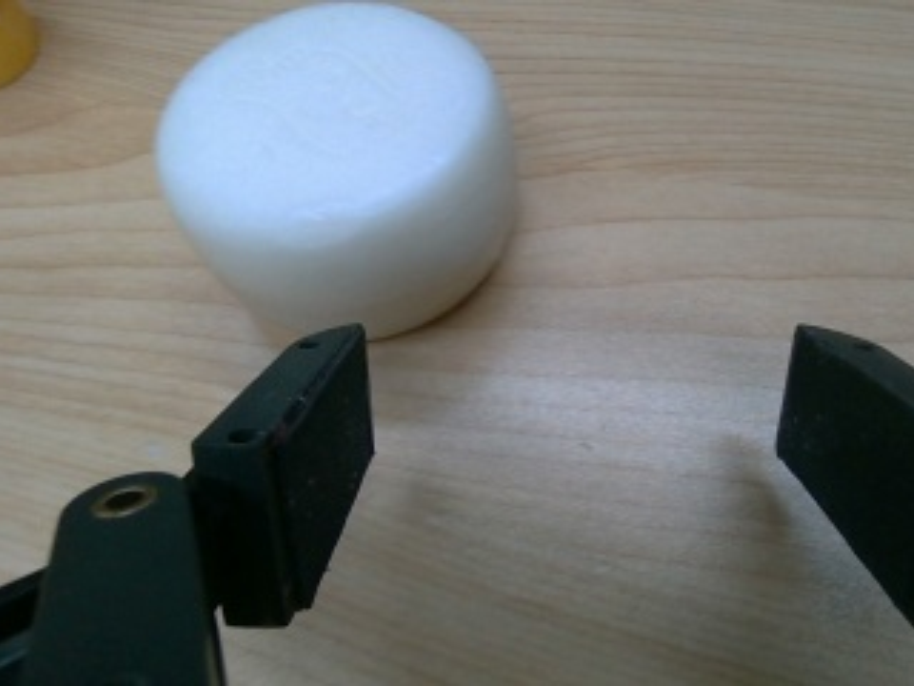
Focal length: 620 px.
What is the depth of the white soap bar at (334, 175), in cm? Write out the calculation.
Actual size ≈ 5.9 cm
Edges: (185, 225), (507, 117)
Size in the image = √((507 - 185)² + (225 - 117)²) = 340 px
Depth = focal length · actual size / size in the image = 620 · 5.9 / 340 = 10.8 cm
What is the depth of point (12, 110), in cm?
17.0
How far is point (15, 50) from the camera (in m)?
0.18
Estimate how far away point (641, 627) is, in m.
0.10
